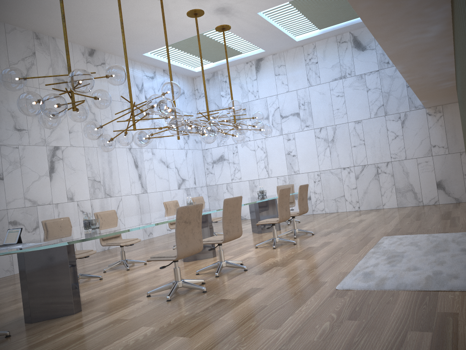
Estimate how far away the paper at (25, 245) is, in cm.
378.6
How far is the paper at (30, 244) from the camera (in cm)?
378.6
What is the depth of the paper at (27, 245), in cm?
378.6
